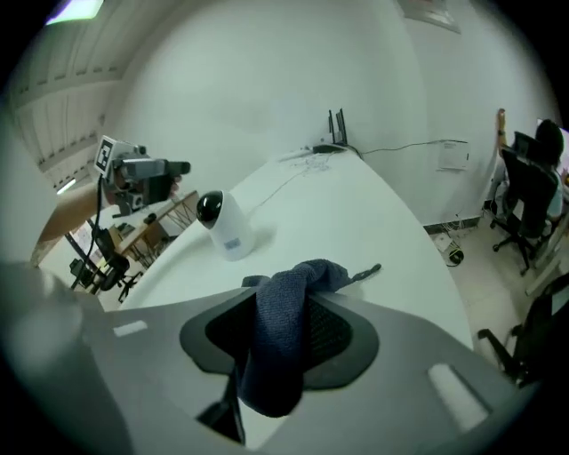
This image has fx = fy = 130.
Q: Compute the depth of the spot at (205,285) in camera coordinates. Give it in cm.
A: Around 17.6 cm.
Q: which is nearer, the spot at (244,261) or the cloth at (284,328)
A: Looks like the cloth at (284,328).
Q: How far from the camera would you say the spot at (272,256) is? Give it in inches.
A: It's about 7.6 in away.
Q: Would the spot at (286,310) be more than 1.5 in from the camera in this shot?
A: yes
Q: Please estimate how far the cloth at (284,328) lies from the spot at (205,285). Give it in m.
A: It comes to 0.158 m.
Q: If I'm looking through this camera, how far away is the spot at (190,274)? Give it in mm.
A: Roughly 205 mm.
